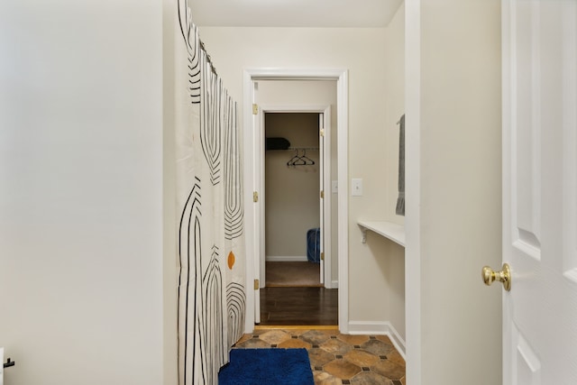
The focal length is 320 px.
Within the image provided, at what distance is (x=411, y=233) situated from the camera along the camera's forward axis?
107 cm

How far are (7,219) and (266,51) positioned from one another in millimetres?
2037

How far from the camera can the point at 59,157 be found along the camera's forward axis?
1068 mm

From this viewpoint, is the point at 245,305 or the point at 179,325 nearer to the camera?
the point at 179,325

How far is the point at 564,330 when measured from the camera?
1.68 feet

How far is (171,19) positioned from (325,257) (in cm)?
298

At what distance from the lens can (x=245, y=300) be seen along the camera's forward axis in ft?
8.20

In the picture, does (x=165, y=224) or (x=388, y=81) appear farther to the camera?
(x=388, y=81)

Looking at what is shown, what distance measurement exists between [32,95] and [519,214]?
56.4 inches

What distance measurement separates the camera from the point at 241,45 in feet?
8.31

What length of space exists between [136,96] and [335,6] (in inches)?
68.5

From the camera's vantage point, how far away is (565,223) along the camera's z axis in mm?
506

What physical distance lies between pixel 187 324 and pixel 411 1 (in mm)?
1483

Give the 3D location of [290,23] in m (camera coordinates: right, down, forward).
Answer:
(0.02, -1.29, 2.47)

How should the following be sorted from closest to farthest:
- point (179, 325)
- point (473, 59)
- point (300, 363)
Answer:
point (473, 59), point (179, 325), point (300, 363)

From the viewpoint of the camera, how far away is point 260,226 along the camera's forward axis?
3338 mm

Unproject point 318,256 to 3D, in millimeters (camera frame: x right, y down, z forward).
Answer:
(443, 939, 4734)

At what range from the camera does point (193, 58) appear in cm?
141

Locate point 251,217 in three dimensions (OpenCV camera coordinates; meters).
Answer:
(-0.29, 0.20, 2.57)

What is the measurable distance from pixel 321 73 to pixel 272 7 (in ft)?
1.91

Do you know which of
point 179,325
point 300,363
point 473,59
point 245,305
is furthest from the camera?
point 245,305

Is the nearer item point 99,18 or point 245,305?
point 99,18

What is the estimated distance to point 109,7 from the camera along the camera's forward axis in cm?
107
